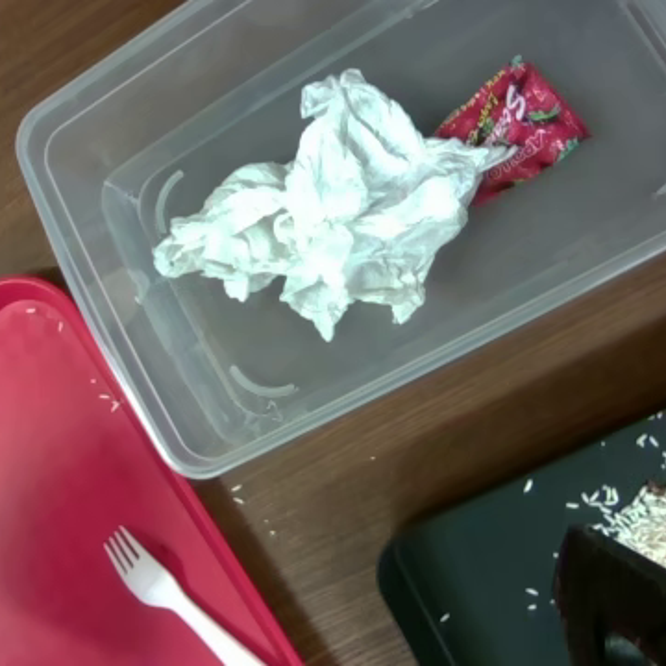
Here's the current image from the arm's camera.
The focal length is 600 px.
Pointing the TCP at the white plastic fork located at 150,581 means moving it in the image down.
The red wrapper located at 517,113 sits 28.8cm from the gripper's fingertips.
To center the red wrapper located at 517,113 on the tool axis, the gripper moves 12.7cm right and 4.5cm up.
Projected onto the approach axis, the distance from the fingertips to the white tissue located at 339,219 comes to 22.9cm.
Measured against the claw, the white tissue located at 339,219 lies right.
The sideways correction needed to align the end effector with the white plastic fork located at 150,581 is 7.0cm left.
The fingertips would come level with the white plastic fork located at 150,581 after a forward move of 18.9cm.
